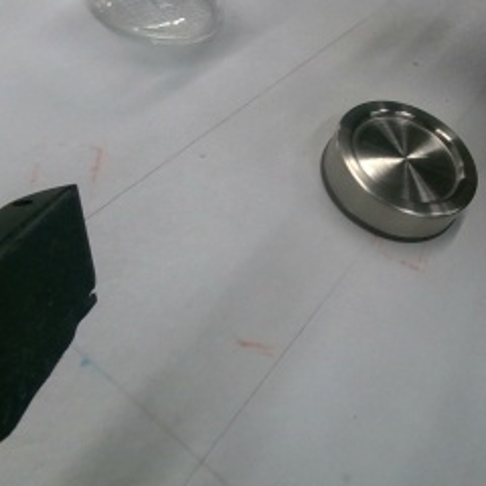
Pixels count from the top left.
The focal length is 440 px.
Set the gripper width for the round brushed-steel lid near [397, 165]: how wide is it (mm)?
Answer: 68mm
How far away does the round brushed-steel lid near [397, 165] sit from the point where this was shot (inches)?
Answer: 8.1in
